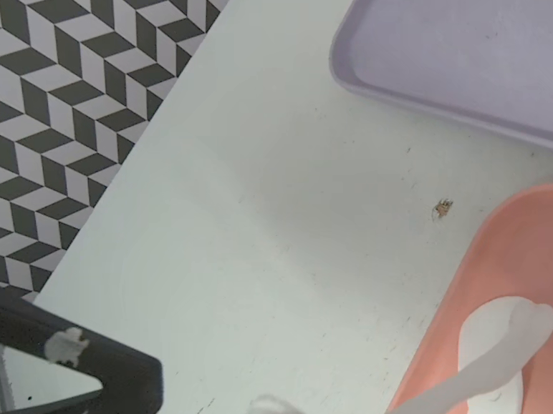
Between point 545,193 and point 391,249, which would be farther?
point 391,249

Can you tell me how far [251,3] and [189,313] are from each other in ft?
0.844

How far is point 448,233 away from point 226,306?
0.155m

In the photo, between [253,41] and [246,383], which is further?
[253,41]

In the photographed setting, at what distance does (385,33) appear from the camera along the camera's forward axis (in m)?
0.306

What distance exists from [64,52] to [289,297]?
335 mm

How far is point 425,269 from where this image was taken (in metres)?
0.223

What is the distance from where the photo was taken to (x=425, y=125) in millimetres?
257

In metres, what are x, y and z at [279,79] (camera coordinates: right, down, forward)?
(0.007, -0.086, 0.375)

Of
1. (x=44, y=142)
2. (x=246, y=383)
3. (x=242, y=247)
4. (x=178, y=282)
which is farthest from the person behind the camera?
(x=44, y=142)

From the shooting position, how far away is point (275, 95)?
0.371 meters

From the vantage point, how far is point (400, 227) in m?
0.243

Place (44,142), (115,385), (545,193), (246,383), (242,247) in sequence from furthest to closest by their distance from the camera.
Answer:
(44,142) → (242,247) → (246,383) → (545,193) → (115,385)

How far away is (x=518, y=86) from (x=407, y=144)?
6.4cm

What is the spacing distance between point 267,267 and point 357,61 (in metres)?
0.136

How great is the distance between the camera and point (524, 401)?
0.540 ft

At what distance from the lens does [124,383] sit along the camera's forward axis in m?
0.142

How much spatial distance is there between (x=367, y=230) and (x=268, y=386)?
97 mm

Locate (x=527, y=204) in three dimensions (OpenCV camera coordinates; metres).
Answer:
(0.109, -0.002, 0.191)

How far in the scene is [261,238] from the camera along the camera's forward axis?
0.319m

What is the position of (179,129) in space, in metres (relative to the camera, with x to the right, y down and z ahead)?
(-0.075, -0.059, 0.453)

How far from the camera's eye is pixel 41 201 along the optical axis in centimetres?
54.5

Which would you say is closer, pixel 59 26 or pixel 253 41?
pixel 253 41
